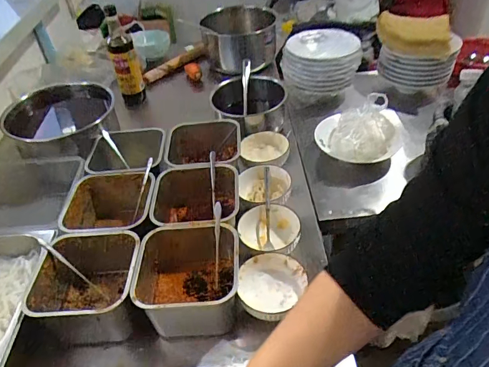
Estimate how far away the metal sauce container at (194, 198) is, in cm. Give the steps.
Endpoints: (152, 197), (239, 197)
Actual span ≈ 16.8 cm
Apparent span = 239 - 152 = 87 px
Focal length ≈ 400 px
Depth = focal length × actual span / apparent span = 400 × 16.8 / 87 = 77.2 cm
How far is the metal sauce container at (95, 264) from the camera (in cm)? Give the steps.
Endpoints: (25, 314), (136, 235)
Actual span ≈ 22.3 cm
Apparent span = √((136 - 25)² + (314 - 235)²) = 136 px
Depth = focal length × actual span / apparent span = 400 × 22.3 / 136 = 65.6 cm
